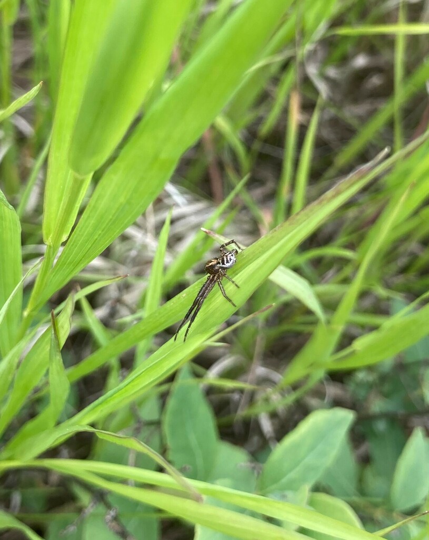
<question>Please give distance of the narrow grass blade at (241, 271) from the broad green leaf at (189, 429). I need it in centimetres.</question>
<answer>It's about 5.2 centimetres.</answer>
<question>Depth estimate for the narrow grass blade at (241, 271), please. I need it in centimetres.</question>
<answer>I'd estimate 9.8 centimetres.</answer>
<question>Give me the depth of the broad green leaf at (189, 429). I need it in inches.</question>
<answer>Close to 5.3 inches.</answer>
